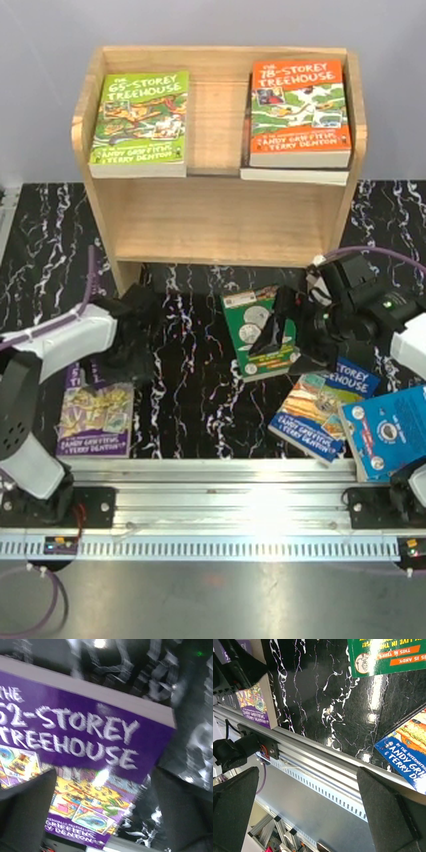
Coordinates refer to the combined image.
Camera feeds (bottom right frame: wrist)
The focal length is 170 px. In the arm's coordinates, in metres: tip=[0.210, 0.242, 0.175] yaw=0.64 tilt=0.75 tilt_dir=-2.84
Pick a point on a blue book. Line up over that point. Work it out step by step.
Blue book: at (423, 754)
Where the gripper would land: (384, 708)
Offset right in the picture ≈ 0.069 m
Offset up in the picture ≈ -0.036 m
Picture right, in the arm's axes = (cos(yaw), sin(yaw)) = (cos(0.64), sin(0.64)) = (0.802, 0.597)
Picture up, in the arm's axes = (-sin(yaw), cos(yaw)) = (-0.597, 0.802)
Move = offset right × picture right + offset up × picture up = 0.069 × (0.802, 0.597) + (-0.036) × (-0.597, 0.802) = (0.077, 0.012) m
Goal = tip + move = (0.210, 0.242) + (0.077, 0.012) = (0.287, 0.254) m
Length of the move = √(0.077² + 0.012²) = 0.078 m
Lined up to begin with (within 0.02 m)? 0.078 ≥ 0.02, so no
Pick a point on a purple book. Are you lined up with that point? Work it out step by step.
Purple book: at (256, 697)
Where the gripper would land: (384, 708)
Offset right in the picture ≈ -0.283 m
Offset up in the picture ≈ -0.044 m, after correcting for the viewing angle (in raw pixels, the point is above the landing spot)
Picture right, in the arm's axes = (cos(yaw), sin(yaw)) = (cos(0.64), sin(0.64)) = (0.802, 0.597)
Picture up, in the arm's axes = (-sin(yaw), cos(yaw)) = (-0.597, 0.802)
Move = offset right × picture right + offset up × picture up = -0.283 × (0.802, 0.597) + (-0.044) × (-0.597, 0.802) = (-0.201, -0.204) m
Goal = tip + move = (0.210, 0.242) + (-0.201, -0.204) = (0.009, 0.038) m
Length of the move = √((-0.201)² + (-0.204)²) = 0.286 m
Lined up (within 0.02 m)? 0.286 ≥ 0.02, so no
